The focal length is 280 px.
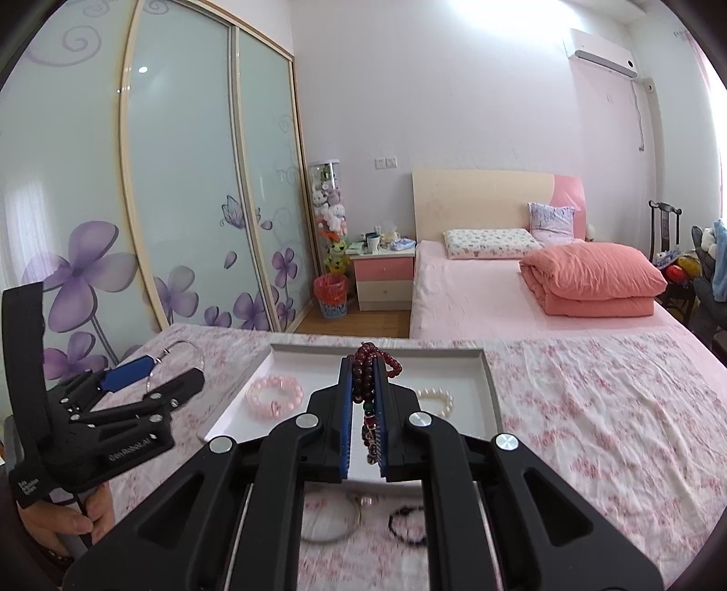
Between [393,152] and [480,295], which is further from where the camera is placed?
[393,152]

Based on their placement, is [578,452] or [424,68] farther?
[424,68]

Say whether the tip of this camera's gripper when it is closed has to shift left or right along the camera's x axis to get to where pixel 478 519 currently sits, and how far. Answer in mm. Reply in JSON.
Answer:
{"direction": "right", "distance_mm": 22}

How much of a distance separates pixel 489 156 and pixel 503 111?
1.408 ft

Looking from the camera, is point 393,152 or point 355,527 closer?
point 355,527

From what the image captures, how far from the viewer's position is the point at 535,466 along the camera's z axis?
5.0 cm

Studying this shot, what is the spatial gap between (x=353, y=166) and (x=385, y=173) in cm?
27.0

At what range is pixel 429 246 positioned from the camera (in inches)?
78.40

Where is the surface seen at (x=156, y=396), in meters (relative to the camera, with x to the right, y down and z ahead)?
(-0.122, 0.060, 0.125)

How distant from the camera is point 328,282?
2.16 m

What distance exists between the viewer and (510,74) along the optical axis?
1503mm

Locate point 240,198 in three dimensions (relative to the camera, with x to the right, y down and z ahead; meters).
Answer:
(-0.703, -0.554, 1.440)

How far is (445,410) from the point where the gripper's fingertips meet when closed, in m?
0.22

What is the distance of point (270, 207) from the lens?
1724 millimetres

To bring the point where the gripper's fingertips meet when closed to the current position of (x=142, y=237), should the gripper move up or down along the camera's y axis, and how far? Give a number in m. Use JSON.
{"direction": "up", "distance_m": 0.258}

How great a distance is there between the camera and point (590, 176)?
1653 millimetres

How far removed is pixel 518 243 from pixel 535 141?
96.3 centimetres

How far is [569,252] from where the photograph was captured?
3.356 feet

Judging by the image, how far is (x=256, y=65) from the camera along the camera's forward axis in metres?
1.34

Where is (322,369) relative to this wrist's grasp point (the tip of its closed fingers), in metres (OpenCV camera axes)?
(-0.061, 0.075, 0.277)

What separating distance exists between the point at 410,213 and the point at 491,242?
730 millimetres

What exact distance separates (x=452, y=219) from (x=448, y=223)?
0.160 feet

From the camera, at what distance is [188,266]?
1.09 metres

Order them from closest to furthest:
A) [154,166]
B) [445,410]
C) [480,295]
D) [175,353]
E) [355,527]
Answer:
[355,527] < [445,410] < [175,353] < [154,166] < [480,295]

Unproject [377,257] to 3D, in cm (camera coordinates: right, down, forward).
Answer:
(10.7, -27.3, 199.9)

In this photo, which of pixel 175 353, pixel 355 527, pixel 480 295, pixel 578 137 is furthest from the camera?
pixel 578 137

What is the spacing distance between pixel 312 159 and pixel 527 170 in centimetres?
177.9
